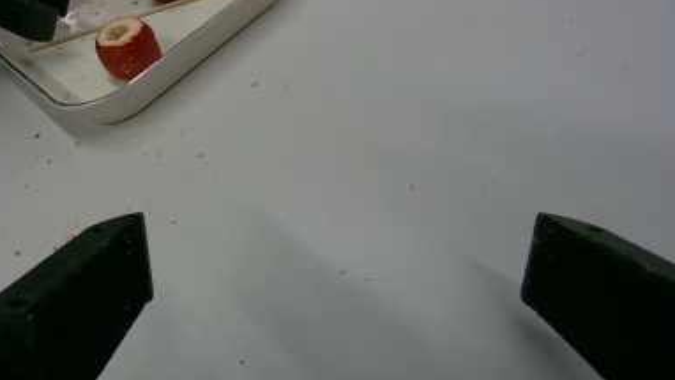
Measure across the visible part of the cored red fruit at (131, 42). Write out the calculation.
Physical size ≈ 3.0 cm
Edges: (102, 64), (150, 28)
Size in pixels = √((150 − 102)² + (64 − 28)²) = 60 px
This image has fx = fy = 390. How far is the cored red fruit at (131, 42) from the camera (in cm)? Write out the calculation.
Distance = focal length × physical size ÷ size in pixels = 390 × 3.0 ÷ 60 = 19.5 cm
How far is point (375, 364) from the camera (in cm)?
10.3
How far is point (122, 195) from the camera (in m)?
0.159
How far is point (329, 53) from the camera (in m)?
0.181
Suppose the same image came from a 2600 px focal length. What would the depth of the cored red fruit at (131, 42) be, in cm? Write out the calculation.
Distance = focal length × physical size ÷ size in pixels = 2600 × 3.0 ÷ 60 = 130.0 cm
